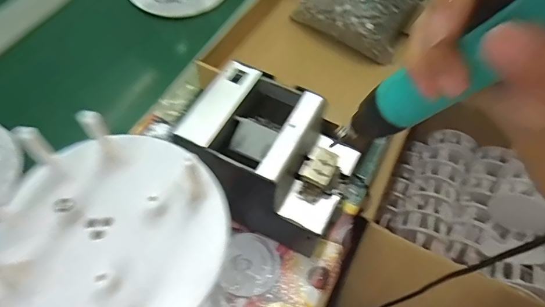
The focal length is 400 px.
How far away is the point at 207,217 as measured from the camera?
192 millimetres

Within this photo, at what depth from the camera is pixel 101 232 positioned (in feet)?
0.613

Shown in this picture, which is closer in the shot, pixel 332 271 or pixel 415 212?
pixel 332 271

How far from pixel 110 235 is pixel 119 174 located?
1.22 inches

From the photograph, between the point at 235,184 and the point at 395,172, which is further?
the point at 395,172

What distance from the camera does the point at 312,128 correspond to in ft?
1.564

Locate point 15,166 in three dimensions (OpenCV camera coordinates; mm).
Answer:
(-338, 17, 522)

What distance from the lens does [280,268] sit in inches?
18.90

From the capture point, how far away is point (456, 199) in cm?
81.2

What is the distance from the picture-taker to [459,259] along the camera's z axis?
29.81 inches

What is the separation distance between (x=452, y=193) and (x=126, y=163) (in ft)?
2.502

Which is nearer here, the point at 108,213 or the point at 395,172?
the point at 108,213

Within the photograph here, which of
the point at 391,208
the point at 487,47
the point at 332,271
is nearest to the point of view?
the point at 487,47

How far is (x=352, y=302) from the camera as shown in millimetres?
610

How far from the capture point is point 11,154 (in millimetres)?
527

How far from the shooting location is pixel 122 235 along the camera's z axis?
7.38 inches

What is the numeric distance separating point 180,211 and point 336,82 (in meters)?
0.548

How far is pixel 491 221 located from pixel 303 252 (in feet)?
1.624

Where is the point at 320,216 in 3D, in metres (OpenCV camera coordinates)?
(0.052, 0.068, 0.433)

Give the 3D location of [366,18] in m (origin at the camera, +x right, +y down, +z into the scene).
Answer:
(0.149, -0.213, 0.627)

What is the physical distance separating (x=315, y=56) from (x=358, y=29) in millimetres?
90

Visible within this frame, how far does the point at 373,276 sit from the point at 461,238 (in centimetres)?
29.1

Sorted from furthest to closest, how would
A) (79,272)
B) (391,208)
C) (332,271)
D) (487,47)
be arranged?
1. (391,208)
2. (332,271)
3. (79,272)
4. (487,47)
